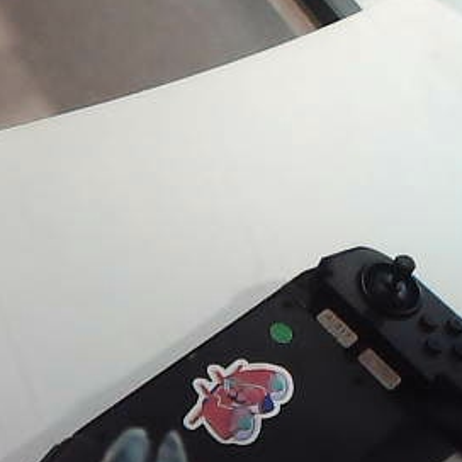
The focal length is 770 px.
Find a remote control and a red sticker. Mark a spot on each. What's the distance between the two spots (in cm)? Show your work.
Remote control: at (296, 408), depth ≈ 32.4 cm
Red sticker: at (242, 394), depth ≈ 32.1 cm
Gap across the image ≈ 2.4 cm
Depth gap = 32.4 - 32.1 = 0.3 cm
Straight-line distance = √(gap across the image² + depth gap²) = √(2.4² + 0.3²) = 2.4 cm
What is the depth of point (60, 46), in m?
1.408
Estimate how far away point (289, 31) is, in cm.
169.0
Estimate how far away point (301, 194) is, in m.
0.446
